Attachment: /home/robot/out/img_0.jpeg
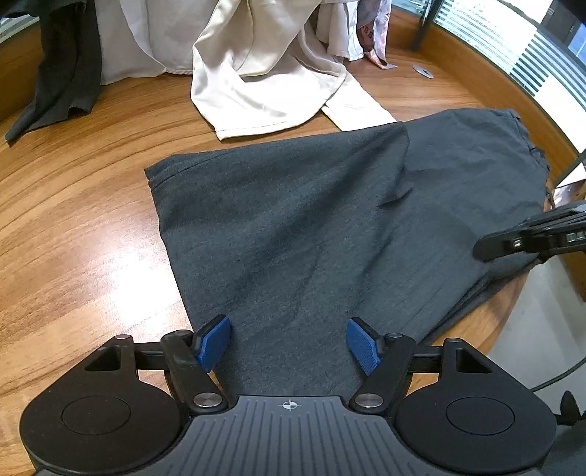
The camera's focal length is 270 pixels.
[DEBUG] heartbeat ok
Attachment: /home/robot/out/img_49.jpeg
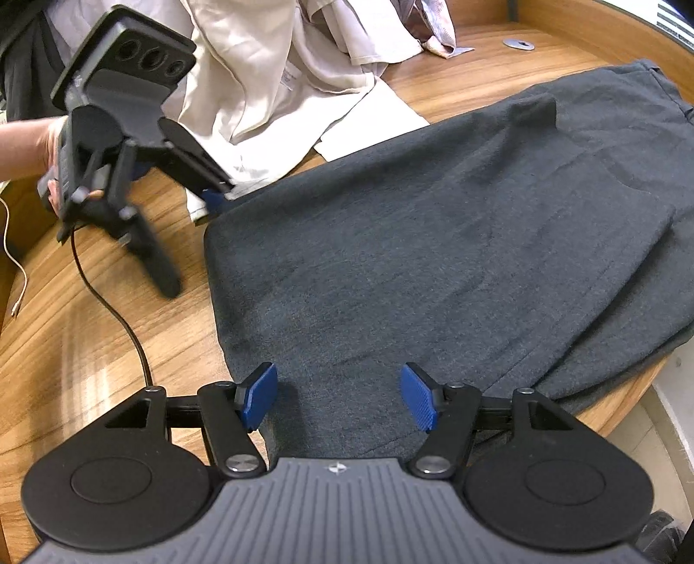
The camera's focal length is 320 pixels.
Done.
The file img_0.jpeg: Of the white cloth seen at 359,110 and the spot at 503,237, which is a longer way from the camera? white cloth seen at 359,110
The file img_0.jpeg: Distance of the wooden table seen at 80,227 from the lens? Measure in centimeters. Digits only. 17.1
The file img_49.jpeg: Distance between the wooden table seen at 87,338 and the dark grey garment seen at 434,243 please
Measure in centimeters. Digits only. 31.0
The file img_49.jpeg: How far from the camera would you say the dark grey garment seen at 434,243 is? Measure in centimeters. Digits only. 19.5
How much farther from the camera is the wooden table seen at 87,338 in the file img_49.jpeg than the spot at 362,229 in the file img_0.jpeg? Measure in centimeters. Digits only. 4.0
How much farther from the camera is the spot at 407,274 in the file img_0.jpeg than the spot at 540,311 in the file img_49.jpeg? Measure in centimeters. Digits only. 4.7
